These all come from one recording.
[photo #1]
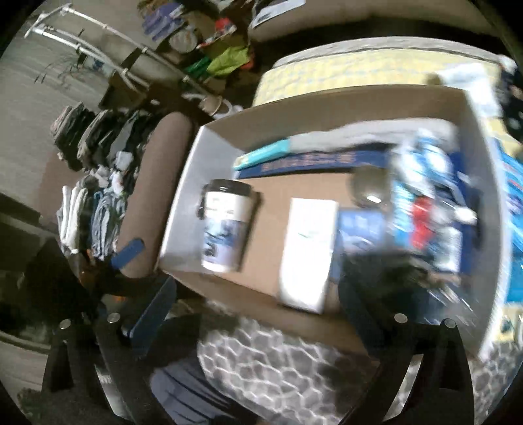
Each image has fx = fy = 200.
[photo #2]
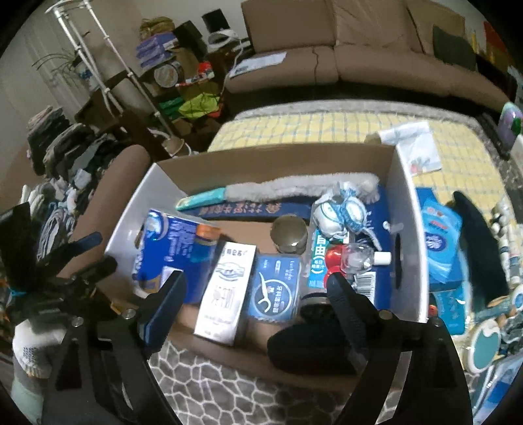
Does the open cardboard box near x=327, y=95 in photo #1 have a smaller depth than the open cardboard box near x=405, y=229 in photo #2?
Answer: no
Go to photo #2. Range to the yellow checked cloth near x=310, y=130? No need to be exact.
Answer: 16 inches
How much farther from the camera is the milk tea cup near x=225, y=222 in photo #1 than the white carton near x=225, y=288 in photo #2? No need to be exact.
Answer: 2 inches
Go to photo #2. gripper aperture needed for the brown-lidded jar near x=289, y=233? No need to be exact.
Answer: 2 inches
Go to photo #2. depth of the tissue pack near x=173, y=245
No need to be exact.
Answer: 8 inches
